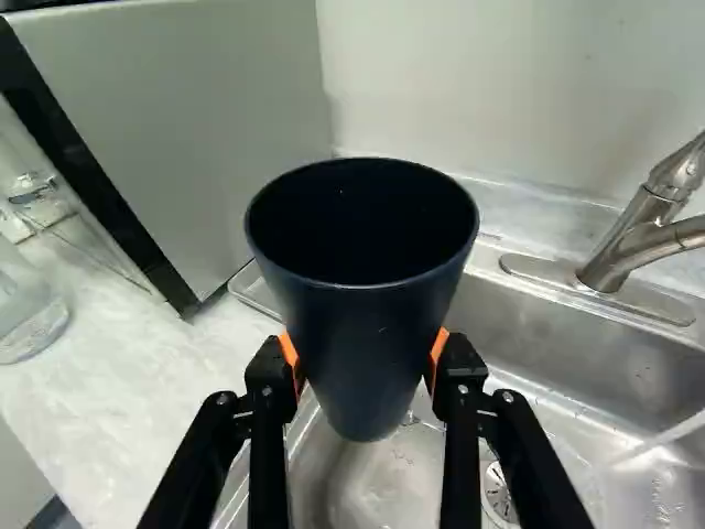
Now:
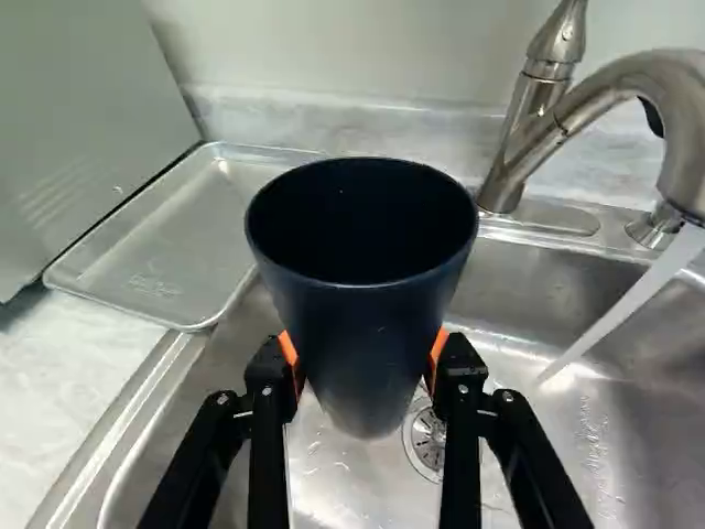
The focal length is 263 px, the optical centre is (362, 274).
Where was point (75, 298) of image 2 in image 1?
[244, 304]
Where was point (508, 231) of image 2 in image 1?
[606, 310]
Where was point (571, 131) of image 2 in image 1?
[687, 247]
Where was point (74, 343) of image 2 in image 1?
[247, 339]
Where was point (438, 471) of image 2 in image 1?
[507, 520]
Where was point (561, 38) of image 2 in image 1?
[684, 171]
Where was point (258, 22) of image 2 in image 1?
[407, 110]
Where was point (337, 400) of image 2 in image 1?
on the gripper
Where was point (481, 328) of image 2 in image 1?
[558, 392]
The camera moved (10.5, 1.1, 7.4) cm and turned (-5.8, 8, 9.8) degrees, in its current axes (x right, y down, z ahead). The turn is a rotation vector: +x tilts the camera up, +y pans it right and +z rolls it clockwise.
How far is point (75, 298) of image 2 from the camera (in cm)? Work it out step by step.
In image 1: (244, 304)
Lens distortion: too large to triangulate
Depth ≈ 29.1 cm
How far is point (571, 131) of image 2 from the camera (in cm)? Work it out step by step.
In image 1: (687, 247)
Lens distortion: too large to triangulate
Depth ≈ 21.1 cm
